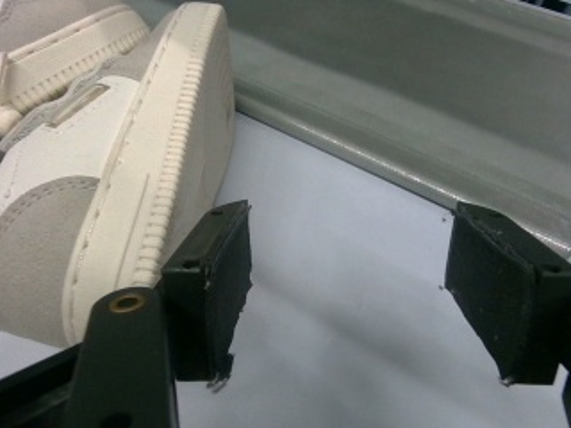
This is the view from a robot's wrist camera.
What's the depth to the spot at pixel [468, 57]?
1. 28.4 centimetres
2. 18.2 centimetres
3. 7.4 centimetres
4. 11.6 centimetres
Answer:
1. 28.4 centimetres
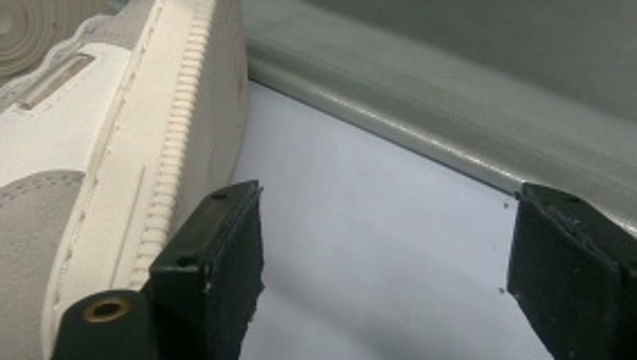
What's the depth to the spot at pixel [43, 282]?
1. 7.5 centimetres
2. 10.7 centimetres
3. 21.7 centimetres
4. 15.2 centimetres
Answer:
2. 10.7 centimetres
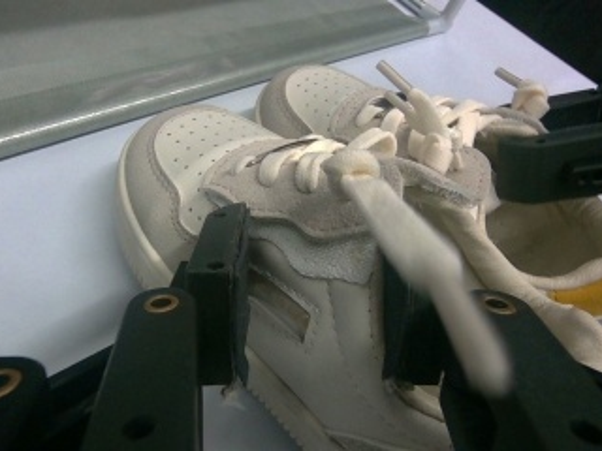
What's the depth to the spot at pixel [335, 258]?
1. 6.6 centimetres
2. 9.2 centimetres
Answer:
2. 9.2 centimetres
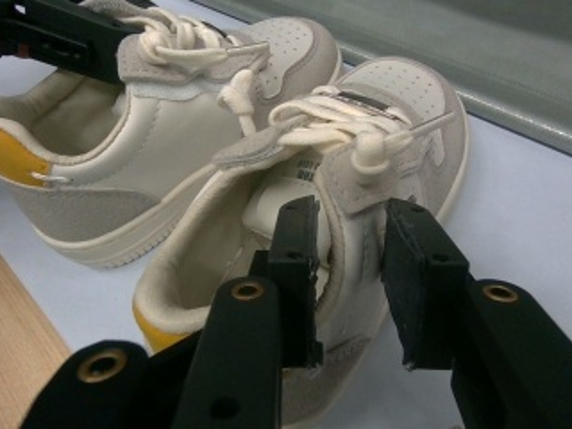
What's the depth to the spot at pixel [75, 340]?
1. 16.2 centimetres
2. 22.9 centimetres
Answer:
1. 16.2 centimetres
